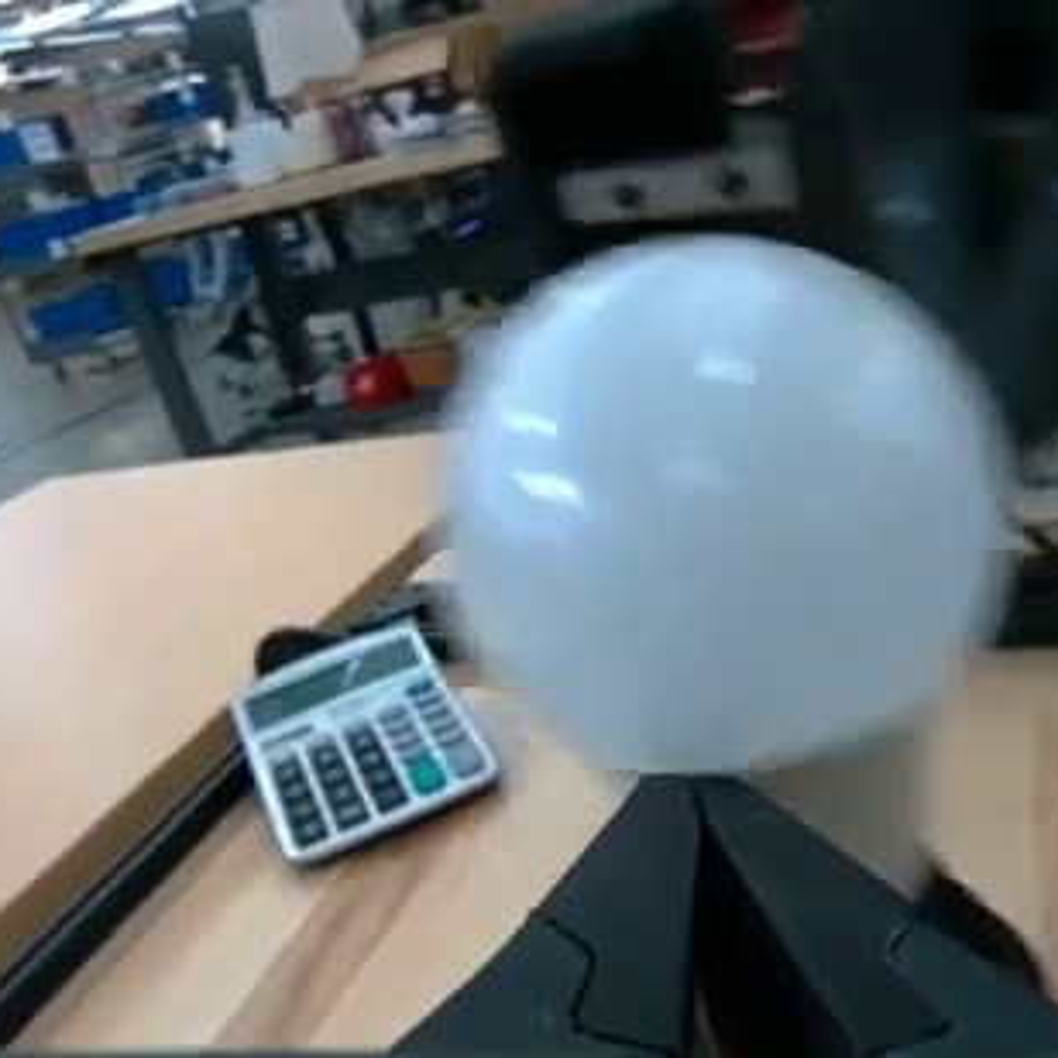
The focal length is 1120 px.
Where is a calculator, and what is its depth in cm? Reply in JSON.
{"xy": [365, 750], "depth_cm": 61.9}
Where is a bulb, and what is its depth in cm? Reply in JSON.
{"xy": [726, 479], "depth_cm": 11.3}
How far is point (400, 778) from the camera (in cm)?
59.5
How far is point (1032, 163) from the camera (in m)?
0.153
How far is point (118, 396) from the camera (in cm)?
544.1
